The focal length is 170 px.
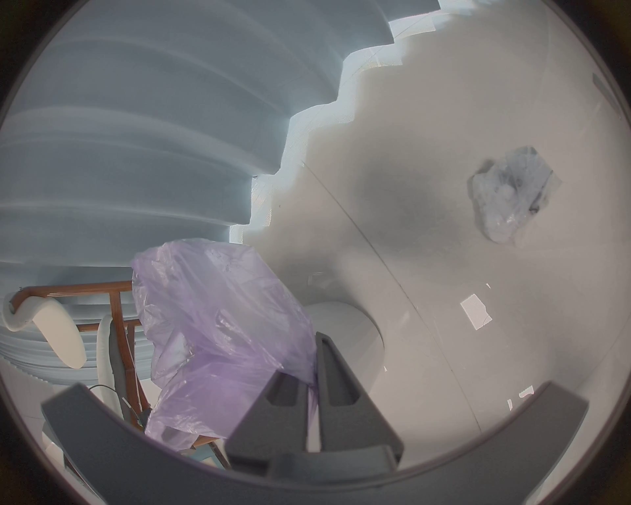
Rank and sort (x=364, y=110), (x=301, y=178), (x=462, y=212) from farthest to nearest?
1. (x=301, y=178)
2. (x=364, y=110)
3. (x=462, y=212)

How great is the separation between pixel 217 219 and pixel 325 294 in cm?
31.6

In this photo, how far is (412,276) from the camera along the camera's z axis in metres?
0.226

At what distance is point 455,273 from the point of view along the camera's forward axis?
188 millimetres

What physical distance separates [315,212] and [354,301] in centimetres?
18.5

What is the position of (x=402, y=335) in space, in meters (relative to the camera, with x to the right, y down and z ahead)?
(0.136, 0.130, 0.232)

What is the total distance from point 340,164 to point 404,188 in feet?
0.423

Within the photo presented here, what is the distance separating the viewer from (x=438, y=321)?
0.200 meters

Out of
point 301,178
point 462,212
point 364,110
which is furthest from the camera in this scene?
point 301,178

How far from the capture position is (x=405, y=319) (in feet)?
0.755

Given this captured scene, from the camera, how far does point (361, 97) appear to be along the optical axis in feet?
0.848

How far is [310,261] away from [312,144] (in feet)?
0.847

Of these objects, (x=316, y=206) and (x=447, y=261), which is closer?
(x=447, y=261)

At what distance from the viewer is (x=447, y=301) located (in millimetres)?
193

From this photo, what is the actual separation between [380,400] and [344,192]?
1.296ft

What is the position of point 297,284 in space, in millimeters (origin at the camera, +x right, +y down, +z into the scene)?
(-40, 73, 375)

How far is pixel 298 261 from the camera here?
36.9 cm

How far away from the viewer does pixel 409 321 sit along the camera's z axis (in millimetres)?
226

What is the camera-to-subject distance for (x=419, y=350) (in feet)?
0.699

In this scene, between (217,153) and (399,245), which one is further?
(217,153)

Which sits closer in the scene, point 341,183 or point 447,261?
point 447,261

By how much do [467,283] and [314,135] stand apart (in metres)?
0.398

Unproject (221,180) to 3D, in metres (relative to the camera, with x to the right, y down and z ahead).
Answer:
(-0.230, -0.176, 0.367)
